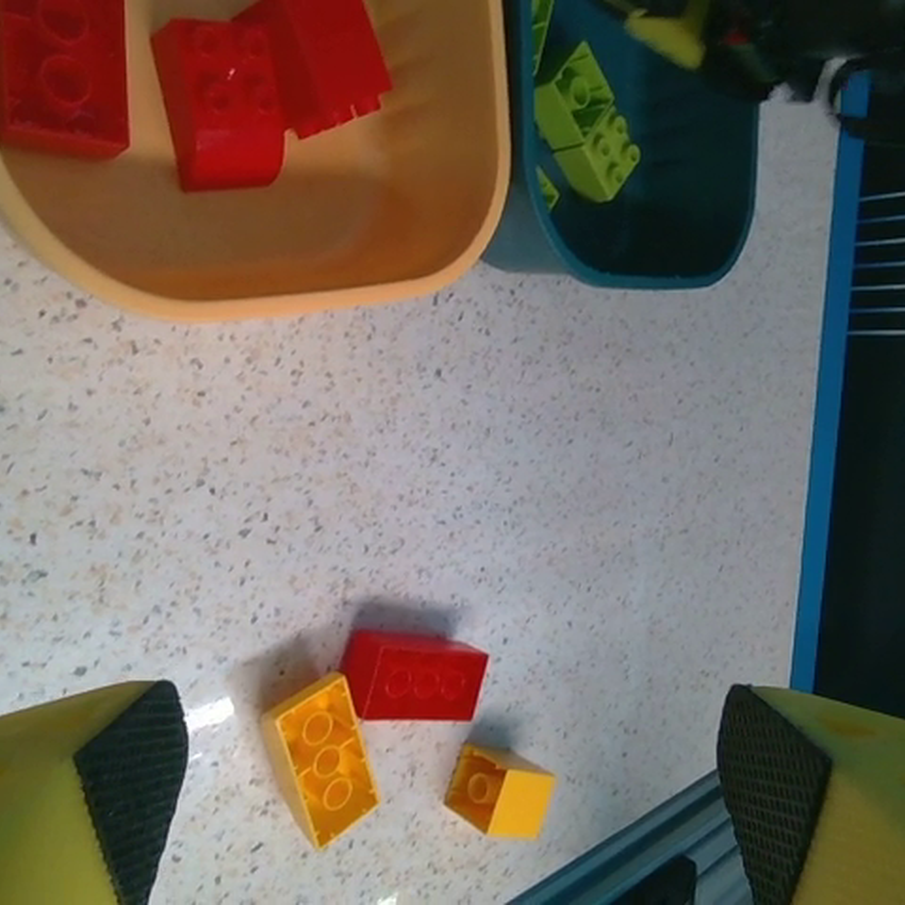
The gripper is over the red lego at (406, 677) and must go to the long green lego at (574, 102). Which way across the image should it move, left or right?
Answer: Right
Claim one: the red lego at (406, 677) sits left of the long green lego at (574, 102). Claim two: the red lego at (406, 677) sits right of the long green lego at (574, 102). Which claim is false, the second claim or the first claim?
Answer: The second claim
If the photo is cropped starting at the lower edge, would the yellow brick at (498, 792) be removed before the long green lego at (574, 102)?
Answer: Yes
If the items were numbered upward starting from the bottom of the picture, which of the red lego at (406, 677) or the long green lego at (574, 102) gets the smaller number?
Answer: The red lego
